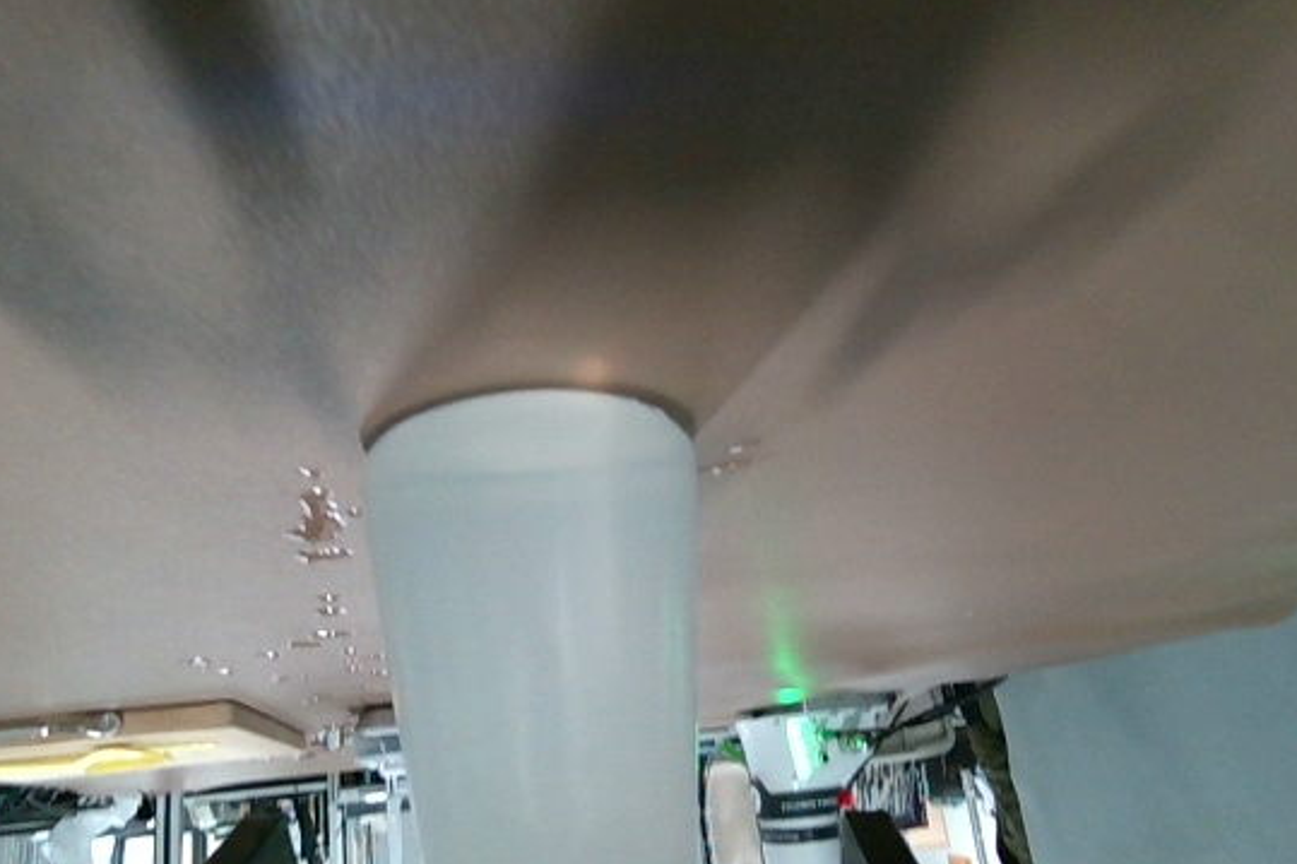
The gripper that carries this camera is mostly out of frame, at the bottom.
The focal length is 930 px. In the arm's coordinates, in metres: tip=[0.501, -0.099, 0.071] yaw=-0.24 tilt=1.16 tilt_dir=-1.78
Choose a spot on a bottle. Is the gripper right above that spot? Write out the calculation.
Bottle: at (542, 699)
Where the gripper would land: (558, 675)
Offset right in the image ≈ -0.003 m
Offset up in the image ≈ -0.003 m
Image right, in the arm's axes = (cos(yaw), sin(yaw)) = (cos(-0.24), sin(-0.24)) = (0.971, -0.238)
Image up, in the arm's axes = (-sin(yaw), cos(yaw)) = (0.238, 0.971)
Move = offset right * image right + offset up * image up = -0.003 * (0.971, -0.238) + (-0.003) * (0.238, 0.971) = (-0.004, -0.002) m
Goal = tip + move = (0.501, -0.099) + (-0.004, -0.002) = (0.497, -0.101) m
Length of the move = sqrt((-0.004)^2 + (-0.002)^2) = 0.004 m
Lined up (within 0.02 m)? 0.004 < 0.02, so yes
